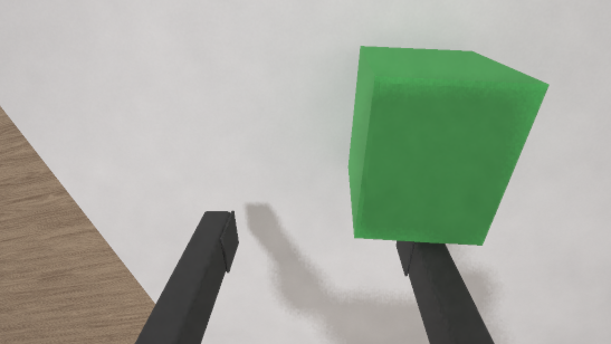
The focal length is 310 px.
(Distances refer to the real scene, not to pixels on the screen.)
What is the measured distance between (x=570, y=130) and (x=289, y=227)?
134 millimetres

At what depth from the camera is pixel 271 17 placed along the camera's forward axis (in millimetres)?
112

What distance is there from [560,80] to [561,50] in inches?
0.46

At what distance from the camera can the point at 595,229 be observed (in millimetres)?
149

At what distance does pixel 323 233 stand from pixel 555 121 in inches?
4.58

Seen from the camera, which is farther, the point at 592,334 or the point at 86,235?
the point at 86,235

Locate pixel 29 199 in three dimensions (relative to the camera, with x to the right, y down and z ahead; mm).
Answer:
(-951, 94, 1096)

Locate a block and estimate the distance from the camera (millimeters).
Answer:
(435, 142), 79 millimeters

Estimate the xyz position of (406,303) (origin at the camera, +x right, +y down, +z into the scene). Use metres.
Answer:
(0.062, 0.081, 0.188)

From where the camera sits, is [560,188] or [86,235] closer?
[560,188]

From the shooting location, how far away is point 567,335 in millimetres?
193

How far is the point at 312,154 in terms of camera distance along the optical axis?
14.0cm

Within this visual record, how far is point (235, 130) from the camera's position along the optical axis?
13.7cm

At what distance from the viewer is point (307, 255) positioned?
0.173 metres

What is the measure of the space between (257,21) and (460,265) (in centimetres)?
16.0

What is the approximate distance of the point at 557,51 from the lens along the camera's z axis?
110 mm

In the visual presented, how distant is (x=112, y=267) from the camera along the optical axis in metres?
1.249

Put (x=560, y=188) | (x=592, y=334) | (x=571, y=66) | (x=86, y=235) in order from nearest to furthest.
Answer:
1. (x=571, y=66)
2. (x=560, y=188)
3. (x=592, y=334)
4. (x=86, y=235)
